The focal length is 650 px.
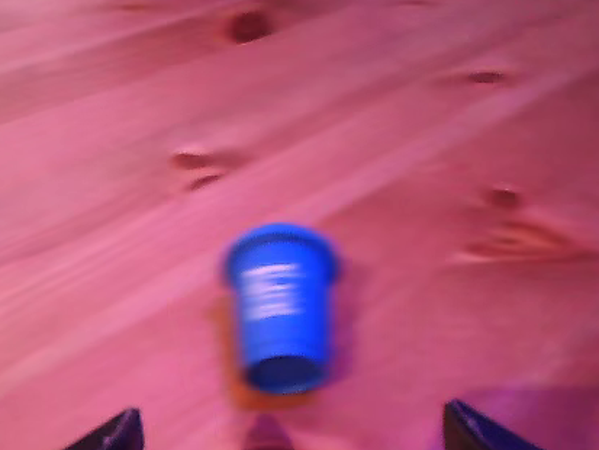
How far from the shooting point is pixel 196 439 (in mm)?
171

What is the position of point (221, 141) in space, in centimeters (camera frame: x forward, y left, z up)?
(28.8, 3.4, 3.6)

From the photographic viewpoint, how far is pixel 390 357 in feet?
0.65

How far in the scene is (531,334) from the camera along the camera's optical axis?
0.684ft

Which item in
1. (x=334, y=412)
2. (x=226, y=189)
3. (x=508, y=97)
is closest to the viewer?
(x=334, y=412)

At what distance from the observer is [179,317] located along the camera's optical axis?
20.6cm

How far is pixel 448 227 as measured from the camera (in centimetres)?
24.9

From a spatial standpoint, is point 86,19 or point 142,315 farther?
point 86,19

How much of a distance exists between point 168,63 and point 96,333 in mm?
187

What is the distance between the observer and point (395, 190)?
0.27m

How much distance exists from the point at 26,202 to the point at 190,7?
0.651ft

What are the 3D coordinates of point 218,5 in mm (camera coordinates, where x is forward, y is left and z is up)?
(406, 49, 132)

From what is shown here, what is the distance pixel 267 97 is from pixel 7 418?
197 mm

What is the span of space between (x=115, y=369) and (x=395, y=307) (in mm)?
91

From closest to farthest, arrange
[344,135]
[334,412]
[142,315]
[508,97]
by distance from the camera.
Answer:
[334,412] → [142,315] → [344,135] → [508,97]

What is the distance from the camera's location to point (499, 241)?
0.24 meters

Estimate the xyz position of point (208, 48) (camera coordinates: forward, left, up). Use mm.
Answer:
(359, 49, 94)

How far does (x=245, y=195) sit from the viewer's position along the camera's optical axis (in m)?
0.26

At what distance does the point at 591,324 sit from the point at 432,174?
0.09 metres

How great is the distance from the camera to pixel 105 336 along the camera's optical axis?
0.20 metres

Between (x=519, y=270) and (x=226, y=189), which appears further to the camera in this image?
(x=226, y=189)

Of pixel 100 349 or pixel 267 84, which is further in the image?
pixel 267 84

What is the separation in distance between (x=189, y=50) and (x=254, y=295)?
0.702ft
